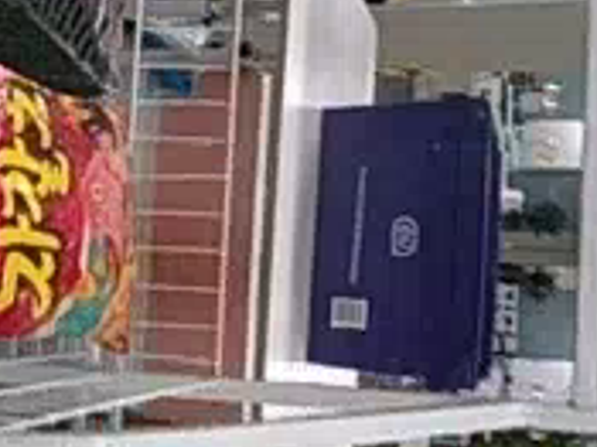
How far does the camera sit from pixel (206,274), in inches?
Looks like 79.7 inches.
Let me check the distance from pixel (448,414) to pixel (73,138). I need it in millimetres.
About 259 millimetres, straight-line.
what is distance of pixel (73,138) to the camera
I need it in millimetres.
Somewhere near 434 millimetres.
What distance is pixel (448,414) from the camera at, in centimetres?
Maybe 40.4 centimetres.
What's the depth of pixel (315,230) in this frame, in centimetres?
That's 144.1 centimetres.
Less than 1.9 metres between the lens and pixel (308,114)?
Yes
